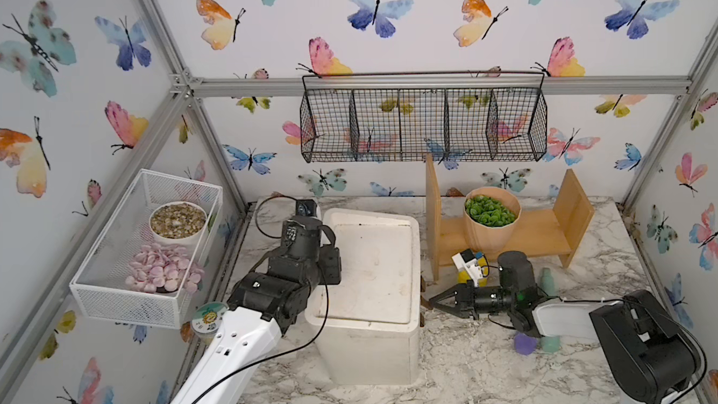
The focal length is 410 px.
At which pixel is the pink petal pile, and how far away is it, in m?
(155, 267), 0.638 m
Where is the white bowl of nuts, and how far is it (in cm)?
(171, 222), 73.2 cm
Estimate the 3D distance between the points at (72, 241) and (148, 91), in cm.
44.7
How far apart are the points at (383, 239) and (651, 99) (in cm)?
75.7
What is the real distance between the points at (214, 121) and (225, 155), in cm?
9.7
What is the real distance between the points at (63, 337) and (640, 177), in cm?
136.2
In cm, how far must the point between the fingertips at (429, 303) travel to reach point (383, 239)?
17.2
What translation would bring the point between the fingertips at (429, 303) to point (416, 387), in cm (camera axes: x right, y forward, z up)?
-2.8, 1.4, -18.6
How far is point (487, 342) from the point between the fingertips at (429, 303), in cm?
19.1
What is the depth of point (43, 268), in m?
0.60
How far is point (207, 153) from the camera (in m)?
1.07
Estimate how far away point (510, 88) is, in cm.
94.0
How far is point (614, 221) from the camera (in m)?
1.19
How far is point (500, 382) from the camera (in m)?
0.89
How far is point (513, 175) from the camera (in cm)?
121.4
